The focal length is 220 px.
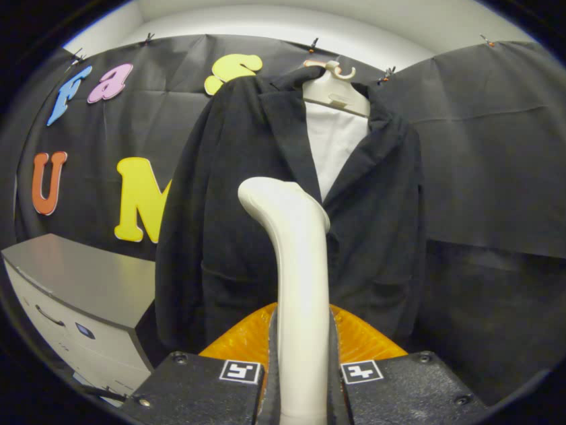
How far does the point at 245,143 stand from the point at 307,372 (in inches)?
10.50

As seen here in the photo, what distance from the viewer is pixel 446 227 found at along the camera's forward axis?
37.9 cm

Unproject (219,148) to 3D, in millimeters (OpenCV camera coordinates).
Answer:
(-84, -95, 262)

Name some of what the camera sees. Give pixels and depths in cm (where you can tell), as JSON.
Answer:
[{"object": "steamer", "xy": [301, 296], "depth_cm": 10.1}, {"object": "pale hanger", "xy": [334, 87]}, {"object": "white shirt", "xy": [334, 141], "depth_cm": 28.7}, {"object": "black cloth wall", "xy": [509, 155]}, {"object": "black jacket", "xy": [219, 209], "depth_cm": 25.7}]

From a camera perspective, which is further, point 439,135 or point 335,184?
point 439,135

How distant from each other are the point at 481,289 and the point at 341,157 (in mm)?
422

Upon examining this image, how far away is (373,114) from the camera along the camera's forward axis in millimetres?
294

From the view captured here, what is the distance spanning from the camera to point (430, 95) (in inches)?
16.60

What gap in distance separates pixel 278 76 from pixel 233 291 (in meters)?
0.362

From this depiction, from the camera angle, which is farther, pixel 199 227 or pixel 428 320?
pixel 428 320

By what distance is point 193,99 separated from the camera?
1.730 ft

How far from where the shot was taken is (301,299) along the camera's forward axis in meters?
0.100

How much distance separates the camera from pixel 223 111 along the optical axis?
0.269m

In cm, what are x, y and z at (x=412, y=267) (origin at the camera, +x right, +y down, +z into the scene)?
(19.9, 9.8, 28.1)

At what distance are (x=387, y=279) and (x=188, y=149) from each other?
1.172ft

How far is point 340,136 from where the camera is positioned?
28.9cm

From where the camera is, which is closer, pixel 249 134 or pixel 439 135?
pixel 249 134

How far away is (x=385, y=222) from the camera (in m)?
0.284
